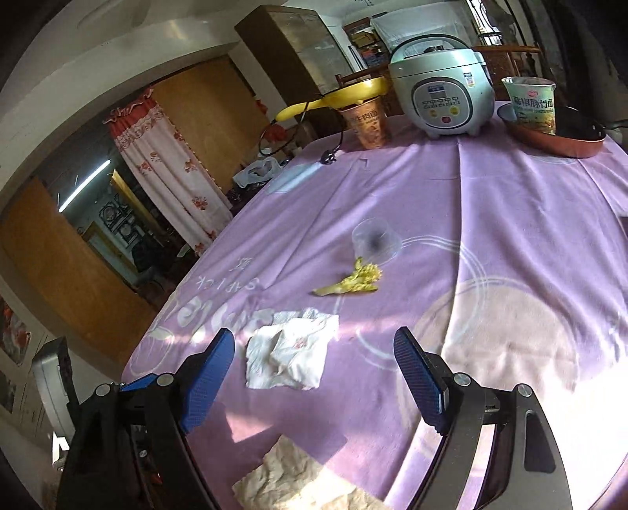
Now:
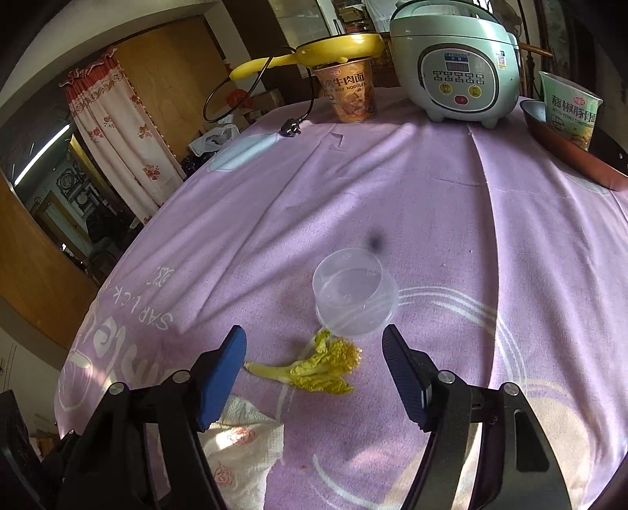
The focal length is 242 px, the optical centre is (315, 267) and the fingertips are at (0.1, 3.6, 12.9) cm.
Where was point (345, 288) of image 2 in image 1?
[371, 244]
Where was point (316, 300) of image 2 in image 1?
[355, 252]
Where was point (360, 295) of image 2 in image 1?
[380, 246]
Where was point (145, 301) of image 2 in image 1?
[229, 280]
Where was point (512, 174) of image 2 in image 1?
[484, 166]
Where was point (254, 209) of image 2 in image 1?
[310, 213]
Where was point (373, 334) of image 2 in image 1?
[388, 263]
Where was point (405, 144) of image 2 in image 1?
[410, 160]
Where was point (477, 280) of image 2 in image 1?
[450, 229]
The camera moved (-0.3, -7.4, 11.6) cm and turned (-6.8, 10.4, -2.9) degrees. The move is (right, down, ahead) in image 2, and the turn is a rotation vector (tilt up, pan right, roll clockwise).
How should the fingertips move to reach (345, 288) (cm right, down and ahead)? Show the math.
In image 1: (371, 244)
Lens distortion: small
Corrected for the turn = (371, 244) rotated by (6.8, -10.4, 2.9) degrees = (328, 217)
Parallax in y = 217 - 288 = -71 px
Pixels from centre = 217 - 267 = -50 px
Depth = (focal length * move down - pixels from centre * move ahead) / parallax = (242 * (-7.4) - (-50) * 11.6) / (-71) = (-1790.8 - (-580)) / (-71) = -1210.8 / (-71) = 17.1 cm
Right of the camera = (x - centre x) * depth / focal length = (345 - 315) * 17.1 / 242 = 2.1 cm
Down from the camera = (y - centre y) * depth / focal length = (288 - 267) * 17.1 / 242 = 1.5 cm
From the fingertips = (right, down, depth) - fingertips = (2.1, 1.5, 17.1) - (0.1, 3.6, 12.9) = (2.0, -2.1, 4.2) cm
Between the fingers? no
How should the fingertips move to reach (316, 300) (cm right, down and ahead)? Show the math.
In image 1: (355, 252)
Lens distortion: small
Corrected for the turn = (355, 252) rotated by (6.8, -10.4, 2.9) degrees = (312, 224)
Parallax in y = 224 - 300 = -76 px
Pixels from centre = 224 - 267 = -43 px
Depth = (focal length * move down - pixels from centre * move ahead) / parallax = (242 * (-7.4) - (-43) * 11.6) / (-76) = (-1790.8 - (-498.8)) / (-76) = -1292 / (-76) = 17.0 cm
Right of the camera = (x - centre x) * depth / focal length = (316 - 315) * 17.0 / 242 = 0.1 cm
Down from the camera = (y - centre y) * depth / focal length = (300 - 267) * 17.0 / 242 = 2.3 cm
From the fingertips = (right, down, depth) - fingertips = (0.1, 2.3, 17.0) - (0.1, 3.6, 12.9) = (0.0, -1.3, 4.1) cm
Between the fingers? no
